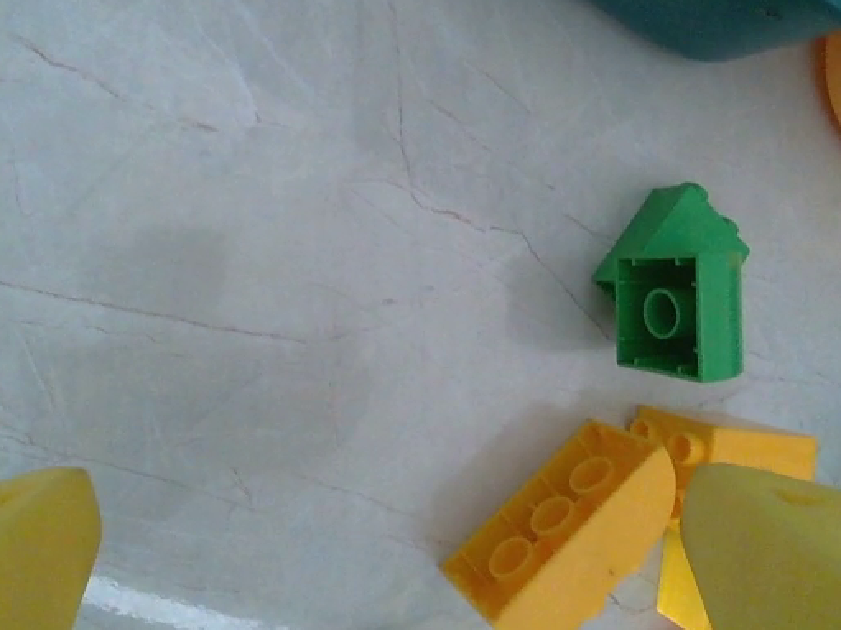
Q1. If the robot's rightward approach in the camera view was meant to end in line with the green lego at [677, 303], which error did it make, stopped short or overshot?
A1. Stopped short.

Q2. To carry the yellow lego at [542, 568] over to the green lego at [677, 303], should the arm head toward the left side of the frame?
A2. No.

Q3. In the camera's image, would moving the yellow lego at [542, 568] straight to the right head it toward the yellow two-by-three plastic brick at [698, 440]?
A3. Yes.

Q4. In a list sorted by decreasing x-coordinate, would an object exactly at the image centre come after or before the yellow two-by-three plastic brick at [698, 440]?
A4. After.

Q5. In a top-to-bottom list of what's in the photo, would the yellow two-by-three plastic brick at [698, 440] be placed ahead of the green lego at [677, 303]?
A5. No.

